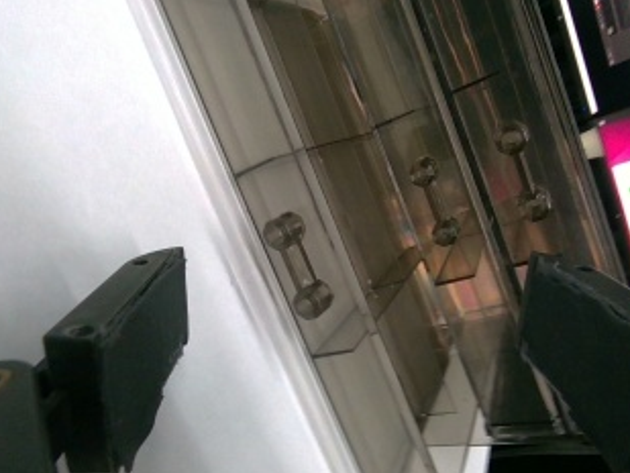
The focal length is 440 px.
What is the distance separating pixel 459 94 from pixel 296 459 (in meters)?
0.140

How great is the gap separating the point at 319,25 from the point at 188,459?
6.29 inches

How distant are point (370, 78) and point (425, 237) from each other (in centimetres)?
6.8

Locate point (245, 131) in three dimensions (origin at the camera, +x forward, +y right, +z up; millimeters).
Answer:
(171, -27, 41)

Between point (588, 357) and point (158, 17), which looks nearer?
point (588, 357)

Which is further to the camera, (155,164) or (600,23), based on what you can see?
(600,23)

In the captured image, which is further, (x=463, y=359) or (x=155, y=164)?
(x=463, y=359)

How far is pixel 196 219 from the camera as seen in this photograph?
0.137m

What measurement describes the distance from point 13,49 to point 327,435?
0.151m

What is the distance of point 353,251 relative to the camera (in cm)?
20.1

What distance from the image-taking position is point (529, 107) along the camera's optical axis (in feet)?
0.511

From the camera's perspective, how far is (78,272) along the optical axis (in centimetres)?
10.2

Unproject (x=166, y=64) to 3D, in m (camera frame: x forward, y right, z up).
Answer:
(0.145, -0.049, 0.057)

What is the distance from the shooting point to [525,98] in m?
0.156

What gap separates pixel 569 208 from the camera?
159mm

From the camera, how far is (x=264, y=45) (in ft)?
0.623

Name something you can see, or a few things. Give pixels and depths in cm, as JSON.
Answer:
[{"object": "small dumbbell handle", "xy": [300, 268], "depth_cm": 14.5}]

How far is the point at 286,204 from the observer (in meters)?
0.181
